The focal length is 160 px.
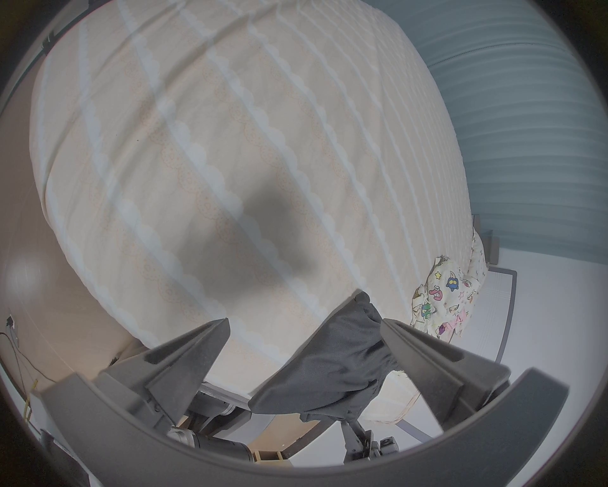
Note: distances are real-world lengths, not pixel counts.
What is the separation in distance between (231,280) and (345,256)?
0.144 metres

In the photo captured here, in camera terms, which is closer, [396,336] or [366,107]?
[396,336]

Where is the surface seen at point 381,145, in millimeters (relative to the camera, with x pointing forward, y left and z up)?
(240, -136, 168)

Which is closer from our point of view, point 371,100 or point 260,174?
point 260,174

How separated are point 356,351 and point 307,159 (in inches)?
10.54

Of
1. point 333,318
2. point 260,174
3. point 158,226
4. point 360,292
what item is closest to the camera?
point 158,226

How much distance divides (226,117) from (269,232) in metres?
0.122

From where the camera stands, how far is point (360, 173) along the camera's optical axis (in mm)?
218

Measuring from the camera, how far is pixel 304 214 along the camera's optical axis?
7.05 inches

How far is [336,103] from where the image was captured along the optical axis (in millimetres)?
186

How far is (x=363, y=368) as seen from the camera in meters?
0.241

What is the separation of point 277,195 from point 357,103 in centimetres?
21.3

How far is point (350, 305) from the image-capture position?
0.222m

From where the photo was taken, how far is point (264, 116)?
143 millimetres

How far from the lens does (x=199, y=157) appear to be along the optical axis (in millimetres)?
120

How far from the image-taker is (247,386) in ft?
0.530

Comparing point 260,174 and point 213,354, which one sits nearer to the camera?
point 213,354

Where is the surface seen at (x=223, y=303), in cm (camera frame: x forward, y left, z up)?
(14.3, 7.6, -5.7)

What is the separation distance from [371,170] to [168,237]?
0.888ft

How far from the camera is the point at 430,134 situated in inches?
14.69

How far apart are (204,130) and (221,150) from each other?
0.086 feet

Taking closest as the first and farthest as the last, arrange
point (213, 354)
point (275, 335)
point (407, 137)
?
point (213, 354), point (275, 335), point (407, 137)

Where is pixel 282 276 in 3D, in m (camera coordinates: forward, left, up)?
(0.173, 0.021, -0.035)
